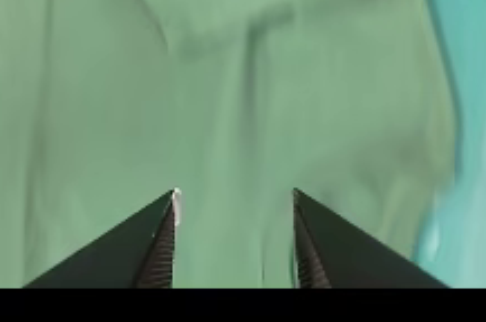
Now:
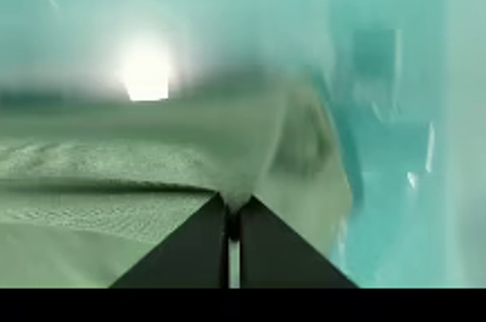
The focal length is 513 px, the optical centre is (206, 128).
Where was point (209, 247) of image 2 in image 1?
on the gripper
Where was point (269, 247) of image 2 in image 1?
on the gripper
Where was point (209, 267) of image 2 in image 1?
on the gripper
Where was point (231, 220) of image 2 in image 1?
on the gripper
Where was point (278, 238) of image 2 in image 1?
on the gripper
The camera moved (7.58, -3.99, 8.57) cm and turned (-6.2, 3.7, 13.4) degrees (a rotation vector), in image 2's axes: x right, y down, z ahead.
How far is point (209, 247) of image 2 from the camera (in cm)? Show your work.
Match in image 1: it moves with the camera, so can't triangulate
Estimated depth ≈ 12.3 cm
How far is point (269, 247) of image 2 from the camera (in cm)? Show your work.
Match in image 1: it moves with the camera, so can't triangulate
Estimated depth ≈ 12.2 cm
